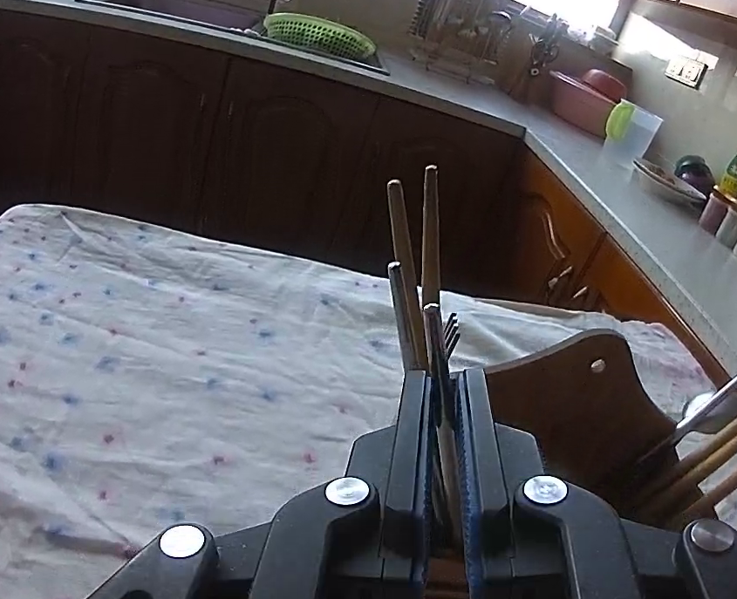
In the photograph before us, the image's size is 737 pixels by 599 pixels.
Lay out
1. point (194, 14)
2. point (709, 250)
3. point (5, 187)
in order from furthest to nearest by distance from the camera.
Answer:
point (194, 14)
point (5, 187)
point (709, 250)

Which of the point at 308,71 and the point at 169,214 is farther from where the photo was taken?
the point at 169,214

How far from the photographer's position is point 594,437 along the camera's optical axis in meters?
0.223

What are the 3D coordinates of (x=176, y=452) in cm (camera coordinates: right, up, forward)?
(-12.0, -9.5, 30.8)

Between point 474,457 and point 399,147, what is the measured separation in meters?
1.184

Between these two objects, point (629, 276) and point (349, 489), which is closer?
point (349, 489)

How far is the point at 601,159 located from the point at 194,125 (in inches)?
38.16

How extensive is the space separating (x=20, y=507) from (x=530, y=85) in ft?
5.373

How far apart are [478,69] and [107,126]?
1.048 m

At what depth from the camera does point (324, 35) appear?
1.148 metres

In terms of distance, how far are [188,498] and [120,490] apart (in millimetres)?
41

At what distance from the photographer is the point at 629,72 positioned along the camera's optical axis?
164.4 centimetres

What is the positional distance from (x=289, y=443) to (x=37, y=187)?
1.213 meters

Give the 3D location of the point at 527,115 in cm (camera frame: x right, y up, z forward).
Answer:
(41.9, 49.1, 133.2)

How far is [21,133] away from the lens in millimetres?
1088

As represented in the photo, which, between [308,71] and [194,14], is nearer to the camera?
[308,71]

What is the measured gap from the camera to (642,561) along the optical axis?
0.209 feet

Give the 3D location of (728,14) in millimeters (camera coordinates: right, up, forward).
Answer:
(781, 624, 863)

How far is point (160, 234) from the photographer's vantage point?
1.549 feet

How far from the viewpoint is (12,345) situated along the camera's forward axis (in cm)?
31.9

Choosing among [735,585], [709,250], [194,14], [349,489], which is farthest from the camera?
[194,14]

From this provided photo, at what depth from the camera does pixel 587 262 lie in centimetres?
89.1

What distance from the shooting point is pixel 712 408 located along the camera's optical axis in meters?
0.218
